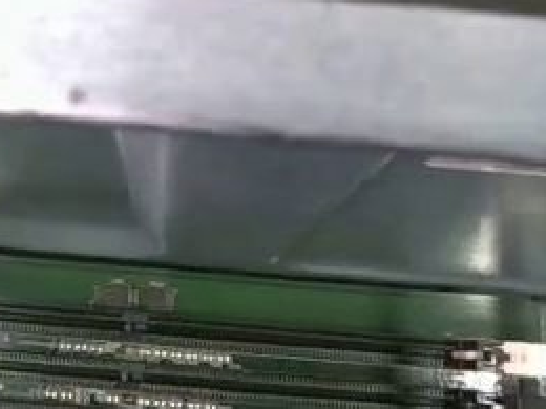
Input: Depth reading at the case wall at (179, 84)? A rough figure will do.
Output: The camera is 36 mm from the case wall at (179, 84).
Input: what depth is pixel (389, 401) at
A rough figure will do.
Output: Looks like 183 mm.
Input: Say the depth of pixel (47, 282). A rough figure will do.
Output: 180 mm or so.
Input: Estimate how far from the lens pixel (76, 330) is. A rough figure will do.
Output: Depth: 178 mm.
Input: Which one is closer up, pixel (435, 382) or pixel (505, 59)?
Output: Looks like pixel (505, 59).
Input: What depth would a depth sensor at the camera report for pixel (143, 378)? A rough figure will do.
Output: Roughly 178 mm.
